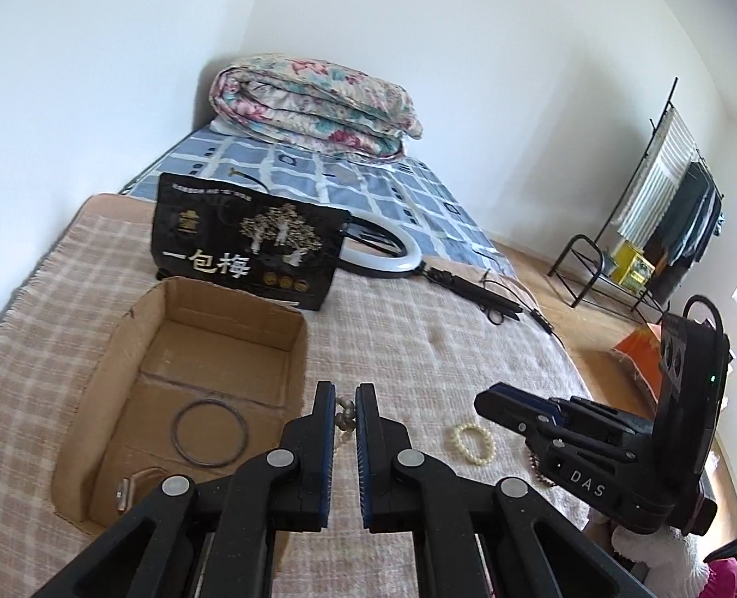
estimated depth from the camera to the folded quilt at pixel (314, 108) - 0.971 m
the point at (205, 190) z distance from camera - 0.326 m
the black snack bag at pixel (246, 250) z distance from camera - 0.376 m
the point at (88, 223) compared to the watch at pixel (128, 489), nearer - The watch at pixel (128, 489)
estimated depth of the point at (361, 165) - 1.123 m
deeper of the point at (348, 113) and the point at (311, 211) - The point at (348, 113)
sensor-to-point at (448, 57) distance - 1.277 m
